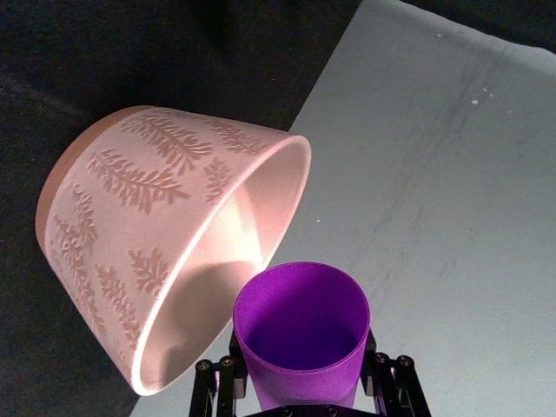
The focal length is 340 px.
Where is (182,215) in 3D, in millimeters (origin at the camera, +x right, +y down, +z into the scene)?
(-29, 2, 105)

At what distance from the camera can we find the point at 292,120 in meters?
0.359

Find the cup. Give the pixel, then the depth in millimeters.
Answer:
[302,325], 160 millimeters

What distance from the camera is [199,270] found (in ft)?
0.715

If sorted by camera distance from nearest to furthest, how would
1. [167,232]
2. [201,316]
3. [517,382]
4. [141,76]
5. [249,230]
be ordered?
[167,232]
[141,76]
[201,316]
[249,230]
[517,382]

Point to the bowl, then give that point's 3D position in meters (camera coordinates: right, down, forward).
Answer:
(131, 226), at (-0.047, 0.006, 0.110)

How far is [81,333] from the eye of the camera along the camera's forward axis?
216mm

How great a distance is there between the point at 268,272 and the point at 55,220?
8.8cm

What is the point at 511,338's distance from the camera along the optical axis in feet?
1.870

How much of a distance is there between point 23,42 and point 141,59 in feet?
0.160

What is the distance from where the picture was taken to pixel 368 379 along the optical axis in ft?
0.445

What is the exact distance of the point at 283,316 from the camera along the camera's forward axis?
0.523 ft

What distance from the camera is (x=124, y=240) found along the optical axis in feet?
0.361

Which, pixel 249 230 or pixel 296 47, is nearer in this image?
pixel 249 230

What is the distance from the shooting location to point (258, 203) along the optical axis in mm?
216

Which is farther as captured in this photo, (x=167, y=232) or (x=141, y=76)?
(x=141, y=76)

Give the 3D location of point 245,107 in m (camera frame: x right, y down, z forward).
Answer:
(-0.024, -0.076, 0.255)

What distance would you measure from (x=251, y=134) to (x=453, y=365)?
0.628 metres

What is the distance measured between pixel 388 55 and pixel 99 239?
0.666m
